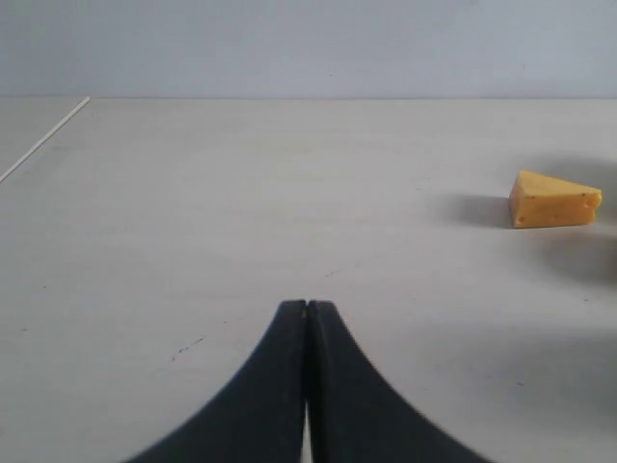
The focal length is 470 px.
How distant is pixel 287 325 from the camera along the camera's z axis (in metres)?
0.100

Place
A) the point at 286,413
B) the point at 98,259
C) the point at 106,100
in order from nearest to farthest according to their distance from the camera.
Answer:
the point at 286,413
the point at 98,259
the point at 106,100

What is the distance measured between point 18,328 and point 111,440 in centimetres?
13.1

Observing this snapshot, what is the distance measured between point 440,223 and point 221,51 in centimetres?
38.9

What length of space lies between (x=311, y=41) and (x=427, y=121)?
18.2cm

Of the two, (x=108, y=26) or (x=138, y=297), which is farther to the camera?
(x=108, y=26)

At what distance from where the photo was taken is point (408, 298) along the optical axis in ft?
1.151

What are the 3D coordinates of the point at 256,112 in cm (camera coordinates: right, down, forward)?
(-6.7, -13.1, 63.7)

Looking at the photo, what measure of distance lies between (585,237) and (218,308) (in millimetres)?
303

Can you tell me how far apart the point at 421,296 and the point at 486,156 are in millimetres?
229

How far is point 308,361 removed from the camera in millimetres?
97

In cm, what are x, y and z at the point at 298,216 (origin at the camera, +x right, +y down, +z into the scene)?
(-0.8, 0.6, 44.4)

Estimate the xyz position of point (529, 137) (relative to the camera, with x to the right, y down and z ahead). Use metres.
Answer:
(0.252, -0.082, 0.541)

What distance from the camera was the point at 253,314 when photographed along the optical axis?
347mm

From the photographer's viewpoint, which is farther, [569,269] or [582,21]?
[582,21]

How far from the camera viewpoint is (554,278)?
14.18 inches

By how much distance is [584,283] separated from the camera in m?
0.355

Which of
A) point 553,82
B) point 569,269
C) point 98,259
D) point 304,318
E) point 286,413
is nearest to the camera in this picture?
point 286,413

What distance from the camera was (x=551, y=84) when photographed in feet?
2.026

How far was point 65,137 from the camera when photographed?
1.963 ft

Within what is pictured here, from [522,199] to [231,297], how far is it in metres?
0.250

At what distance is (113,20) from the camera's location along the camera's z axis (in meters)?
0.634

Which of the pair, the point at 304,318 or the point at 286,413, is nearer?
the point at 286,413
